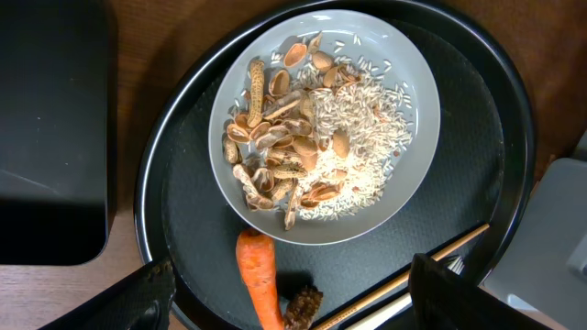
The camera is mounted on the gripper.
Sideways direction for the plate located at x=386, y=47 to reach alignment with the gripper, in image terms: left.
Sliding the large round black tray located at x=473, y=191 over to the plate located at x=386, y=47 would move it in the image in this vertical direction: up.
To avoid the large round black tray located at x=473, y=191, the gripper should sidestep left.
